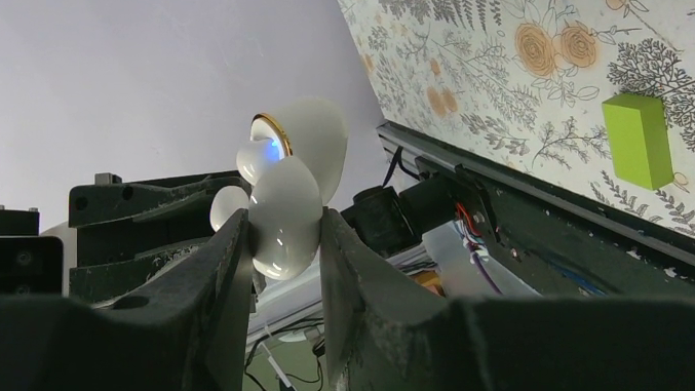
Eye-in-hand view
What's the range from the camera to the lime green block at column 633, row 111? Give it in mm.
227

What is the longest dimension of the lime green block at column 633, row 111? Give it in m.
0.052

